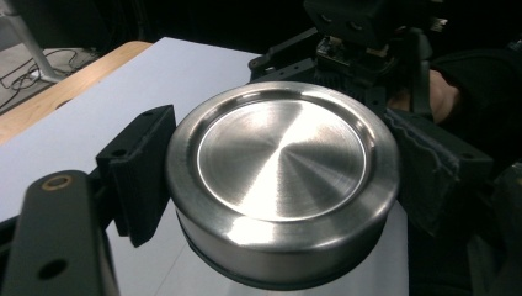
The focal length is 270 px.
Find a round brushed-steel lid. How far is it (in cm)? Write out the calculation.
Position in the image: (283, 154)
Edge pixels: (181, 213), (385, 127)
Span in the image = sqrt((385 - 181)^2 + (213 - 127)^2) = 221 px
Physical span ≈ 7.2 cm
Distance from the camera = focal length * physical span / span in the image = 270 * 7.2 / 221 = 8.8 cm
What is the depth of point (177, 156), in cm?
8.7
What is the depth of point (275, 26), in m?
1.000
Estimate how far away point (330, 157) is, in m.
0.088
